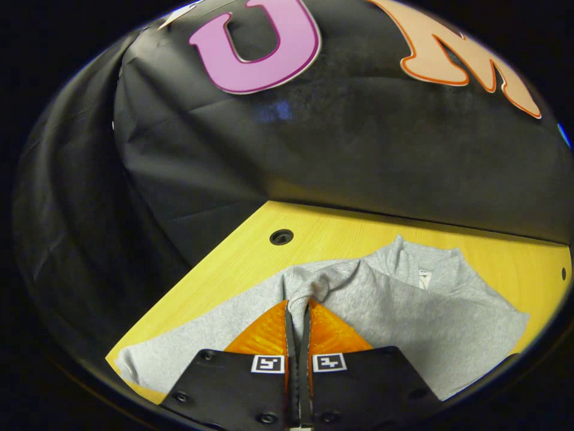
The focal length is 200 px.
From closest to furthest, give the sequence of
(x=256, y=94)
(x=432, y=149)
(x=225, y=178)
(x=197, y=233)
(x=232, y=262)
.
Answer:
(x=432, y=149)
(x=256, y=94)
(x=232, y=262)
(x=225, y=178)
(x=197, y=233)

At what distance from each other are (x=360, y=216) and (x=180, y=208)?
55.7 centimetres

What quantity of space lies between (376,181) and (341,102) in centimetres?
19.0

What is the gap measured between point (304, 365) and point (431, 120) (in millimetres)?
392

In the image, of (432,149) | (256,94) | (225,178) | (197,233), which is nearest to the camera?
(432,149)

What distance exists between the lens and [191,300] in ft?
1.09

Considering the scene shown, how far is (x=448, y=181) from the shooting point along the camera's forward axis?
0.27 metres

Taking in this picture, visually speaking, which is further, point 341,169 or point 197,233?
point 197,233

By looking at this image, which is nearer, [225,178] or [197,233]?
[225,178]

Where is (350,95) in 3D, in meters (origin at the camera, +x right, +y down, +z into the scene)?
(0.104, -0.234, 0.255)

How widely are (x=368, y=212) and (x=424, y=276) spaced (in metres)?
0.23

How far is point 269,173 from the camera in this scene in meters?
0.44

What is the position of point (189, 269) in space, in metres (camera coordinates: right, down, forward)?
(-0.424, 0.258, 0.727)

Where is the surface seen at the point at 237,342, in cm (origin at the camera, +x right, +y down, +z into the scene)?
(-2.8, 7.6, 7.9)

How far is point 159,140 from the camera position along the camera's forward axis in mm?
419

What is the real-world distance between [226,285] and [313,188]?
1.005 feet

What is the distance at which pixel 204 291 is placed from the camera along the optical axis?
34.9 cm

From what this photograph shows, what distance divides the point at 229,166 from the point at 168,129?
0.742 ft

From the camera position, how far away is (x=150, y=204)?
587 mm

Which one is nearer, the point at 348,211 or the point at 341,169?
the point at 341,169

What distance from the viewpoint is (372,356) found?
0.188 feet

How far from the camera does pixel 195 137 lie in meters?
0.41

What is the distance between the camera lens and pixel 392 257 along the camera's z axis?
0.28 meters
